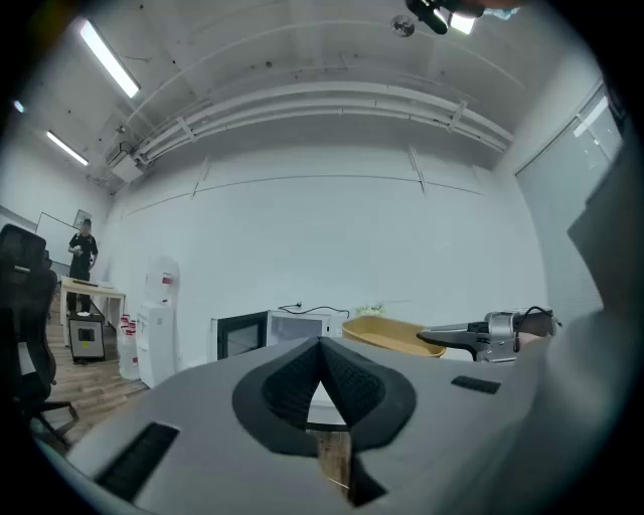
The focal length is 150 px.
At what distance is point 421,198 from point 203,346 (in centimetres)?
257.1

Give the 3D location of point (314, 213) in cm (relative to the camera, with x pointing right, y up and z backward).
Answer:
(-7.8, 40.4, -135.4)

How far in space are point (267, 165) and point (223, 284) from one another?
1.435 m

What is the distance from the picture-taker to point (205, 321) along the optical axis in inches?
46.13

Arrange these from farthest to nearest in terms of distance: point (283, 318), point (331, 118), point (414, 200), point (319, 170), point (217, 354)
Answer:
point (331, 118), point (319, 170), point (414, 200), point (283, 318), point (217, 354)

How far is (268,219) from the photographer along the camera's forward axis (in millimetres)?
1388

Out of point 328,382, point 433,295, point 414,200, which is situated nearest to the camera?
point 328,382

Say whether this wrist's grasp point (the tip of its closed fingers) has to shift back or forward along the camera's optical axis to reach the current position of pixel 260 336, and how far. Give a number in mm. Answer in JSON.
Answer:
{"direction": "forward", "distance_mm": 620}

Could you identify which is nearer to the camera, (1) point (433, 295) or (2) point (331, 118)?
(1) point (433, 295)

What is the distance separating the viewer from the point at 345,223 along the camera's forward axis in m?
1.298

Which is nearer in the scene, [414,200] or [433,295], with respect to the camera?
[433,295]

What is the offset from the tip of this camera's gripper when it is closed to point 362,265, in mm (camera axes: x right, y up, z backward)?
(309, -4, -1075)

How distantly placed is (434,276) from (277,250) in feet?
4.457

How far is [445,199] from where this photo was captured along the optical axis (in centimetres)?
129.8

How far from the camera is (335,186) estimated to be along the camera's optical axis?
4.669 ft

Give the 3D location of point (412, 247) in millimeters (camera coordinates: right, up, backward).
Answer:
(760, 85, -1188)

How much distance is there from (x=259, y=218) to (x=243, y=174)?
777mm

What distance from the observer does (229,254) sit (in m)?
1.330

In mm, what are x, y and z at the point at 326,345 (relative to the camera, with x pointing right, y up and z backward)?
(2, -59, -94)

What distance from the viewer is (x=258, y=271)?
1253 millimetres

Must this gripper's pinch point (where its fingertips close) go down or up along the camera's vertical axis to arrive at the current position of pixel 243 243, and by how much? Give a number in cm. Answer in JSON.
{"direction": "up", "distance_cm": 18.6}

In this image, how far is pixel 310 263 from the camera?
1227 millimetres

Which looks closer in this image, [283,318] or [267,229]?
[283,318]

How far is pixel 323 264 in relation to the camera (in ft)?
3.988

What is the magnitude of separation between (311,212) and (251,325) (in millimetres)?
1046

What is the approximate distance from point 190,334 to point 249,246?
3.641 feet

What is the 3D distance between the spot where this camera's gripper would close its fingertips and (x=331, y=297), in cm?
105.6
